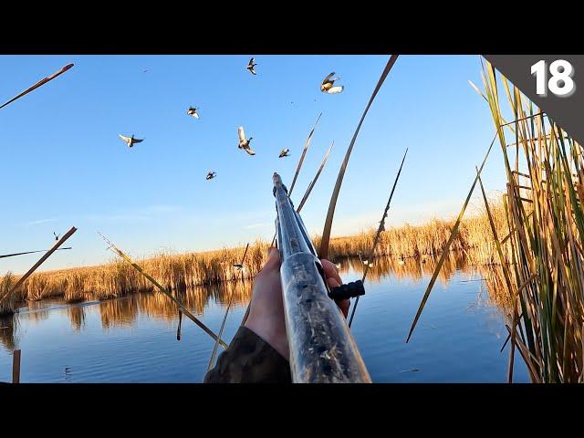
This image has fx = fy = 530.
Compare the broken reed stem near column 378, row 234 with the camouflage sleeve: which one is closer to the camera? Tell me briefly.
Should be the camouflage sleeve.

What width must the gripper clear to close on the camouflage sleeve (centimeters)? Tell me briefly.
My estimate is 11.3 cm.

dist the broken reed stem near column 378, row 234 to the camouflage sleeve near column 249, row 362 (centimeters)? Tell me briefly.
Roughly 39.7 cm in a straight line.

